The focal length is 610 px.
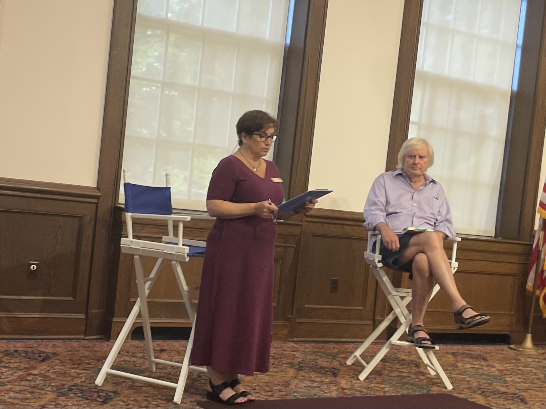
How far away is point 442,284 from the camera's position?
3.24 meters

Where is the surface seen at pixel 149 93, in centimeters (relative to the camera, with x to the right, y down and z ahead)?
(-85, -76, 417)

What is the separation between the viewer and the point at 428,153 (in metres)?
3.72

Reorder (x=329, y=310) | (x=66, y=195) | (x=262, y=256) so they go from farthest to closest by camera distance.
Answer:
(x=329, y=310), (x=66, y=195), (x=262, y=256)

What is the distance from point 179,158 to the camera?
4.30m

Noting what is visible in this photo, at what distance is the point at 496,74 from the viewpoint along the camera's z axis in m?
5.47

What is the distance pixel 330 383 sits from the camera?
10.7 feet

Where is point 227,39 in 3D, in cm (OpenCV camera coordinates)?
(-33, -119, 441)

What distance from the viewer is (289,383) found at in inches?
124

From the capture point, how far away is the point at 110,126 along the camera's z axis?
380 centimetres

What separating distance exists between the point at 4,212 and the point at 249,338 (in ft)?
5.93

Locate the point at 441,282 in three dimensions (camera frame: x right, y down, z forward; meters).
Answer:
(0.90, 0.42, 3.25)

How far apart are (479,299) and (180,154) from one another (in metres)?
2.73

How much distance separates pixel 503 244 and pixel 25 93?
12.6 ft

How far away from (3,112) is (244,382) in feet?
6.78

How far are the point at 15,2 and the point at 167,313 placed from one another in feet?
6.90

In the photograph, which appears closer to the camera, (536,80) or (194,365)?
(194,365)

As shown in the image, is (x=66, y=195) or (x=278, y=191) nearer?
(x=278, y=191)

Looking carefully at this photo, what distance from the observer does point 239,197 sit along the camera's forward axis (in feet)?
8.83

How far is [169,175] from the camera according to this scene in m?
3.87

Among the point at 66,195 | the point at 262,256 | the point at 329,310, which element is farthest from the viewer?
the point at 329,310

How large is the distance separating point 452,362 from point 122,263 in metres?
2.28

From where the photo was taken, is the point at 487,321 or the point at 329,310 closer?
the point at 487,321
